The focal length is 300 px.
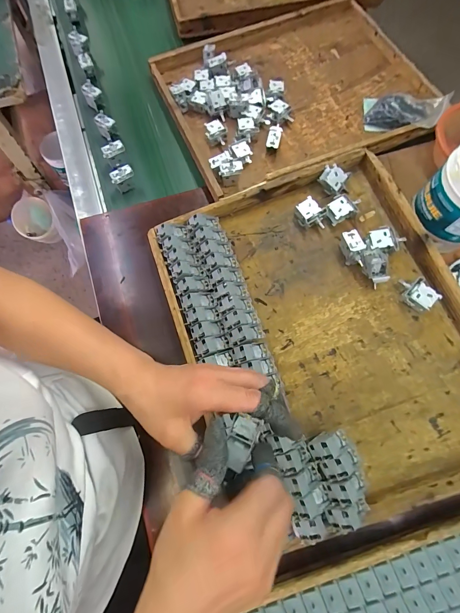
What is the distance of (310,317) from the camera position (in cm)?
46.6

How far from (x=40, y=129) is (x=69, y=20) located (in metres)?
0.506

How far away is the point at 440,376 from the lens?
0.423 meters

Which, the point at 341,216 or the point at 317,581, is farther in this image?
the point at 341,216

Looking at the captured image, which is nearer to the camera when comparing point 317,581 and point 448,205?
point 317,581

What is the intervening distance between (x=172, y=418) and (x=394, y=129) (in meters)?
0.622

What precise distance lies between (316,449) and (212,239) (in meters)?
0.325

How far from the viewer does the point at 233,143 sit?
0.564 metres

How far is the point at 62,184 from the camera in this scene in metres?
0.979

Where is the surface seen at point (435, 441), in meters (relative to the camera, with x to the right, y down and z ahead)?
(0.269, 0.176, 0.405)

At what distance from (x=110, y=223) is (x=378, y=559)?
629mm

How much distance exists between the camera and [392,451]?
0.409 meters

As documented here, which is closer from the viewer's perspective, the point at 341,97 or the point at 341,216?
the point at 341,216

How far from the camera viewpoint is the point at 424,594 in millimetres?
367

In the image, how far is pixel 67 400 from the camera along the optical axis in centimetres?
34.5

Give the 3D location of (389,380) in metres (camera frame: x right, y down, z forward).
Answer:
(0.222, 0.104, 0.430)

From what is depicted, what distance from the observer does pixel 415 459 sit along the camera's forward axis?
0.403 meters

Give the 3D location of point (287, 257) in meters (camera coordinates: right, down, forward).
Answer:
(0.093, -0.080, 0.495)

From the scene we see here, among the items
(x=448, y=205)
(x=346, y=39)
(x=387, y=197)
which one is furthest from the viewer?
(x=346, y=39)

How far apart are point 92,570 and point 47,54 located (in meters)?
0.929

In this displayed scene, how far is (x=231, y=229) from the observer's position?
0.518 metres

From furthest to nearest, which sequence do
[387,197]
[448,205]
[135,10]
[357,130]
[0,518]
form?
[135,10], [357,130], [387,197], [448,205], [0,518]

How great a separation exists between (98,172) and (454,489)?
73.5 centimetres
